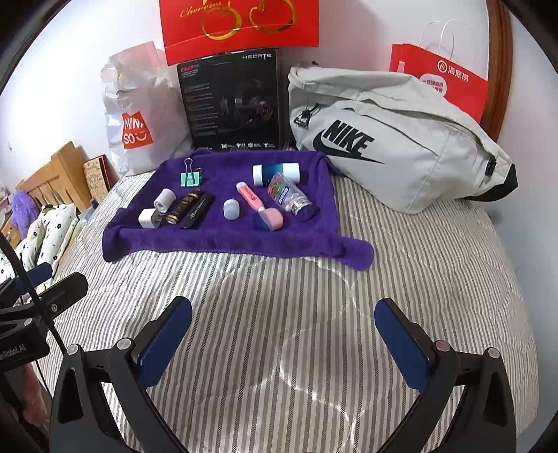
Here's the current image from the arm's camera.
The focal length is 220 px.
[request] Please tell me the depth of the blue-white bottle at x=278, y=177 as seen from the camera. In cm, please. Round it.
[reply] 31
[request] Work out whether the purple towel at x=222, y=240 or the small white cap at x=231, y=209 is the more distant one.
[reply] small white cap
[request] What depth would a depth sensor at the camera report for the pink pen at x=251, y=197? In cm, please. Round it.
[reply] 32
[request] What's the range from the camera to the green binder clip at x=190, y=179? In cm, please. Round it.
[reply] 36
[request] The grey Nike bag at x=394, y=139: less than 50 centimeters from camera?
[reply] Yes.
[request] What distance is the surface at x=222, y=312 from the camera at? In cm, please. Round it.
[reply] 22
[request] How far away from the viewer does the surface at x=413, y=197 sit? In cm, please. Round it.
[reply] 28
